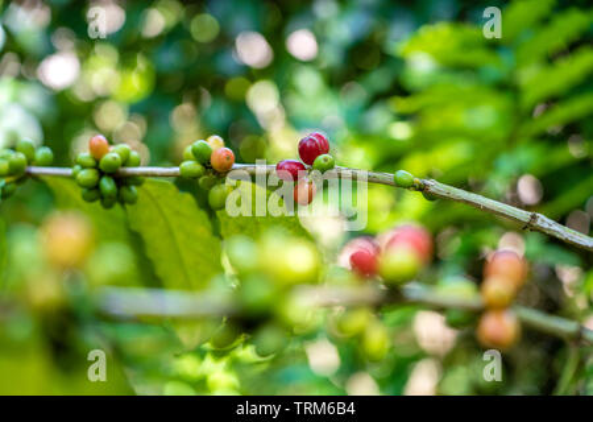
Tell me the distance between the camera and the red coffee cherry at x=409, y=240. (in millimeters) 302 mm
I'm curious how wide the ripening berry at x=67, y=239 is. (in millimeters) 13 mm
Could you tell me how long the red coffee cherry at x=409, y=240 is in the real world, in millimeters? 17 mm
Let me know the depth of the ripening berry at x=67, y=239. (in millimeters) 237 mm
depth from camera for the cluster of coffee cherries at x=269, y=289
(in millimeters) 244 mm
